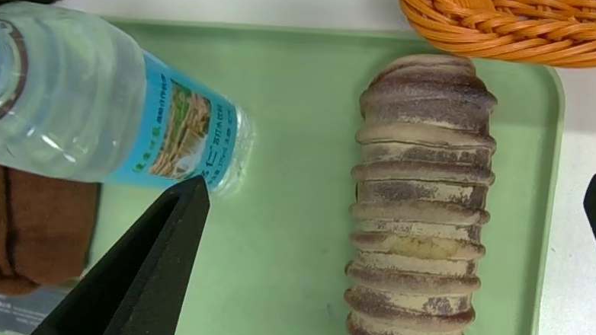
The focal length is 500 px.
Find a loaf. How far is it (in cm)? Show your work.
Position in the image: (421, 205)
Opposite edges: (354, 201), (489, 215)
Size in the image = √((489 − 354)² + (215 − 201)²) = 136 px
Actual size ≈ 6.6 cm
Distance = focal length × actual size ÷ size in the image = 500 × 6.6 ÷ 136 = 24.3 cm
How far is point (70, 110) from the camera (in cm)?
16.1
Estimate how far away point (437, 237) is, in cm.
23.0
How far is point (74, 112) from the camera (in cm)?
16.2
